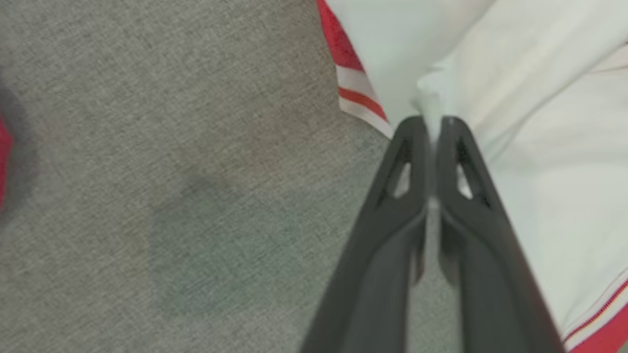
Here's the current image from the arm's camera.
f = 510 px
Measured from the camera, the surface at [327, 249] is 21.2 cm away.
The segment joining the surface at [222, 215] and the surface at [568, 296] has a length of 14.9 cm.
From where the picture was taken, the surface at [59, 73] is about 19.5 cm away.
